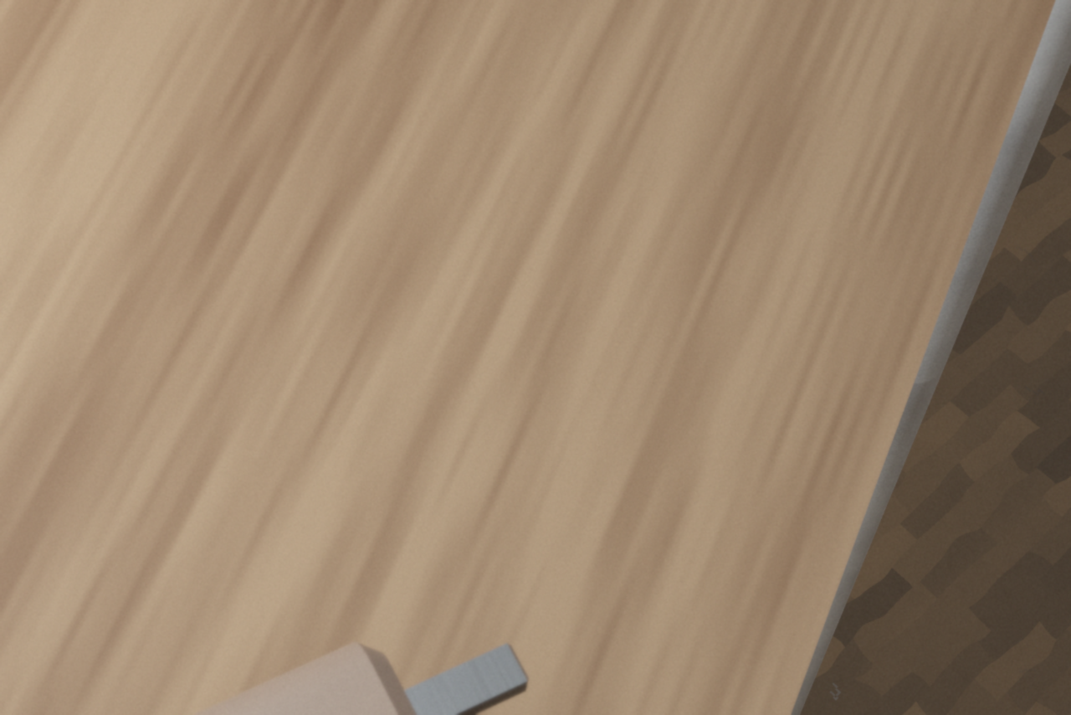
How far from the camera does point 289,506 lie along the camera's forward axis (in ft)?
1.328

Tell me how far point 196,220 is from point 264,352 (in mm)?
26

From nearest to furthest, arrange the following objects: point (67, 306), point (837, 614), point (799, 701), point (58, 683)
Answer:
point (58, 683)
point (67, 306)
point (837, 614)
point (799, 701)

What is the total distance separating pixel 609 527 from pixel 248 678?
0.058m

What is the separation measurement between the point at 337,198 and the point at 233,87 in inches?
1.04

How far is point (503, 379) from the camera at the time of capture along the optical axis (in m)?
0.417

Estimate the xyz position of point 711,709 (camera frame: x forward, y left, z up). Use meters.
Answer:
(0.394, -0.025, -0.051)

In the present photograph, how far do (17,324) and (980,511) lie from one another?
71.2cm

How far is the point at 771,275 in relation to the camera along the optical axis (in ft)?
1.404

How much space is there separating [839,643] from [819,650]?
0.120 meters

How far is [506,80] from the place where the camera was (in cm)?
44.2

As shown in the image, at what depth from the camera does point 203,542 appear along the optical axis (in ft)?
1.316

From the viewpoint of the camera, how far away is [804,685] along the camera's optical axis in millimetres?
959

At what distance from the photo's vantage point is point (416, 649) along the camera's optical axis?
1.297 feet

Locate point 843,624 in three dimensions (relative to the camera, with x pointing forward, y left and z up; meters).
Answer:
(1.052, -0.118, -0.103)

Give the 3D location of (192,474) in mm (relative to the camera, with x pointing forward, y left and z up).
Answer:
(406, 51, -17)

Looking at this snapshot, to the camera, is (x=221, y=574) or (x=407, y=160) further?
(x=407, y=160)

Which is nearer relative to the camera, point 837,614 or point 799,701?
point 837,614

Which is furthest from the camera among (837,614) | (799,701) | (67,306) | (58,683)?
(799,701)

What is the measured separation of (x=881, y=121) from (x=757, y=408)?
5.7 cm

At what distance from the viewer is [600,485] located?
40.9 cm

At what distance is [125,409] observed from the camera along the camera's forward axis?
410 mm
